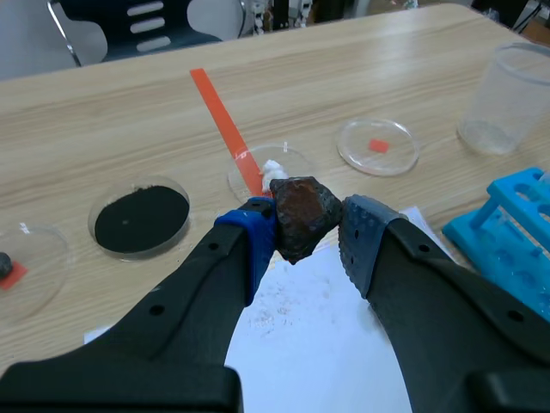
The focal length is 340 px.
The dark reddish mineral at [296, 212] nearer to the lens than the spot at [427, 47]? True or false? true
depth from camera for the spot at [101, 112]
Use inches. 16.0 inches
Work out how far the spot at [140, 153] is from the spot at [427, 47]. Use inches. 18.5 inches
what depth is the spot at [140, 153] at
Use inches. 14.4 inches
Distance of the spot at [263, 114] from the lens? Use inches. 16.2 inches
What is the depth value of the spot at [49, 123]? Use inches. 15.4 inches
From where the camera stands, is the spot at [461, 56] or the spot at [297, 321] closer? the spot at [297, 321]
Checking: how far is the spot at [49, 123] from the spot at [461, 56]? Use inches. 23.1 inches
